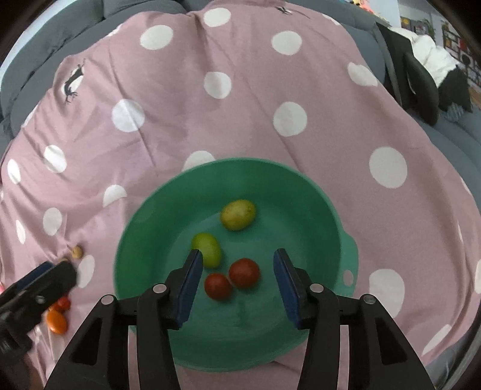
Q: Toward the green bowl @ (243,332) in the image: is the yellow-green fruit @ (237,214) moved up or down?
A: down
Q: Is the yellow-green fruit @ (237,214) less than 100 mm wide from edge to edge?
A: yep
